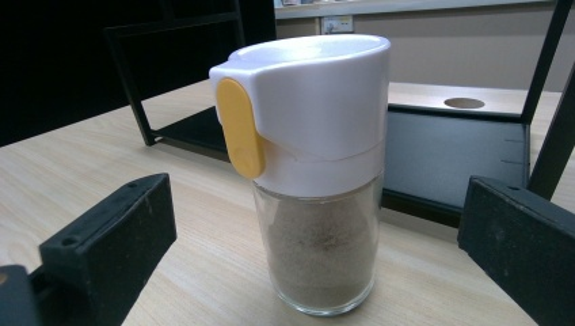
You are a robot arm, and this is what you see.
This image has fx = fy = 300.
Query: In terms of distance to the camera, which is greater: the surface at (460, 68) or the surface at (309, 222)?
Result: surface at (460, 68)
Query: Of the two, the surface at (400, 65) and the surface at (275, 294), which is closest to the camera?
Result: surface at (275, 294)
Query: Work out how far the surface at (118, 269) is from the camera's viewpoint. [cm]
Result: 6.7
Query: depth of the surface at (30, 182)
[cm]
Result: 35.4
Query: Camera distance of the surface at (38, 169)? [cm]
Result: 38.5
